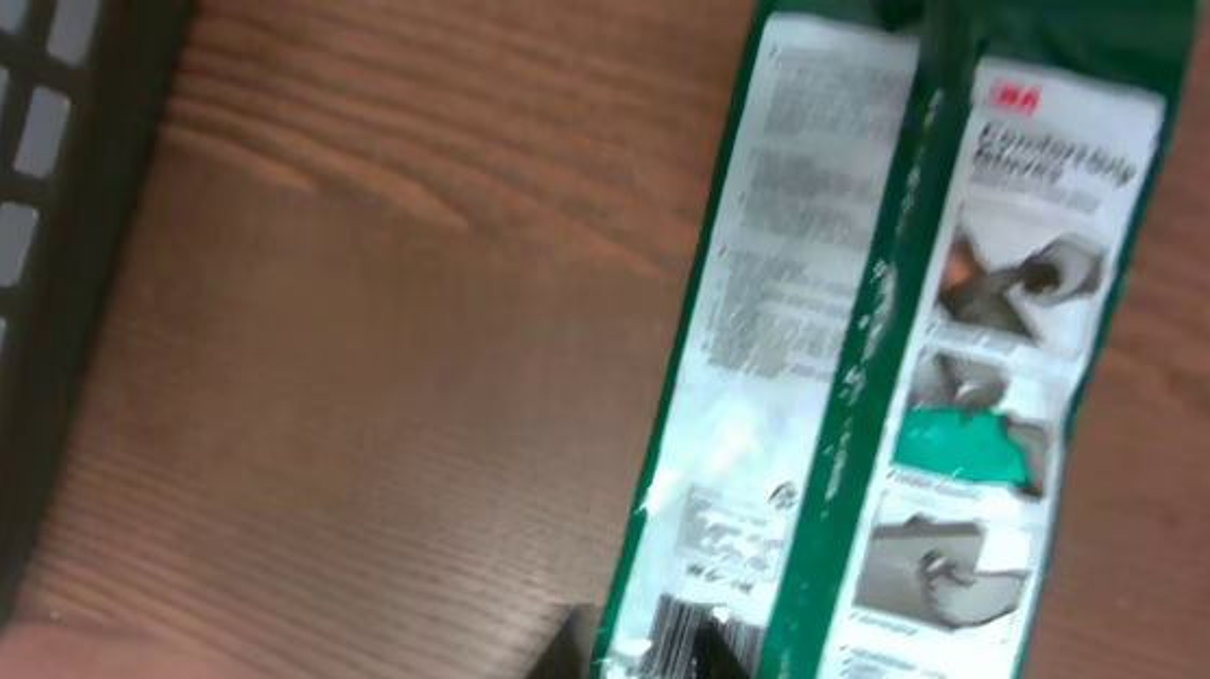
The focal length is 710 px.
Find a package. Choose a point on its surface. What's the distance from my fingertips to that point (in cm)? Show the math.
Where the fingertips would meet: at (623, 643), depth ≈ 9.5 cm
Package: at (941, 164), depth ≈ 22.2 cm
Forward = object depth - fingertip depth = 22.2 - 9.5 = 12.7 cm
Right of the fingertips ≈ 9.9 cm
Down from the fingertips ≈ -10.6 cm
Distance = √(forward² + right² + down²) = √(12.7² + 9.9² + (-10.6)²) = 19.3 cm
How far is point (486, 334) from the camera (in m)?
0.254
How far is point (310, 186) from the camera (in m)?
0.261
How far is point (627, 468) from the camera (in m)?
0.250
